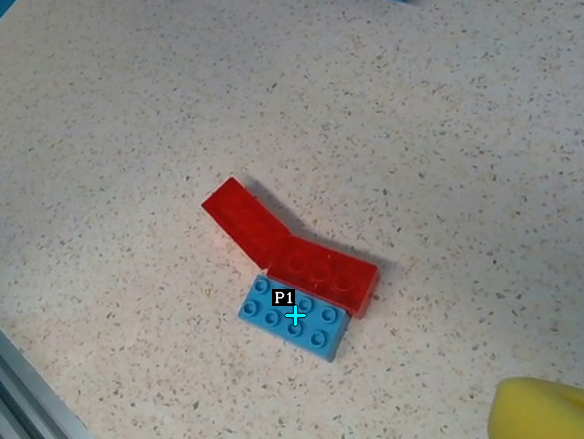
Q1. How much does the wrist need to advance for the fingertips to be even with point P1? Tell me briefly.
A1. 7.9 in in the pointing direction.

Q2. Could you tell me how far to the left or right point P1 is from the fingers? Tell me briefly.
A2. About 1.8 in right.

